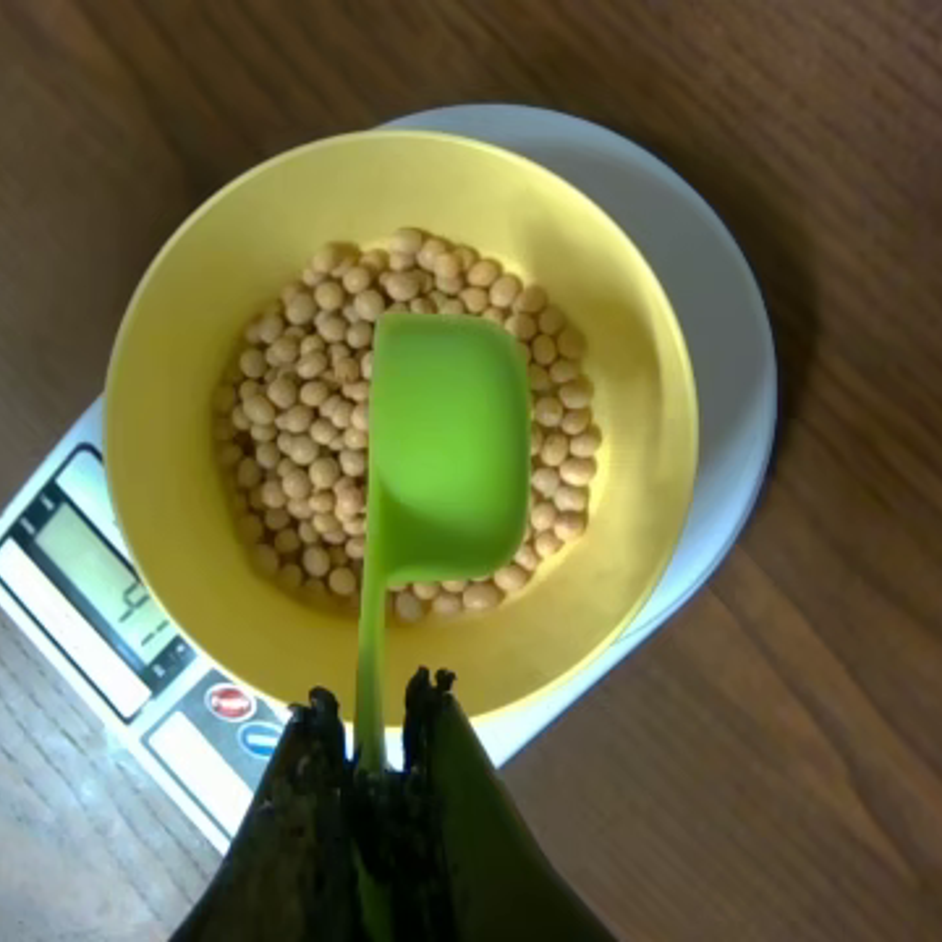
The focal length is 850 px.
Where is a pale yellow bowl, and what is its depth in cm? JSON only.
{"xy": [362, 184], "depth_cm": 18.2}
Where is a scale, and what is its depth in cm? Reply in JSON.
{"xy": [197, 728], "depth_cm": 24.7}
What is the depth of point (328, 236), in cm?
19.9
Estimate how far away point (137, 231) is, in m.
0.264
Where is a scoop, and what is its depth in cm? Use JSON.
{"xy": [448, 370], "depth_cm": 12.0}
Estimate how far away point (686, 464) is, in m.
0.156
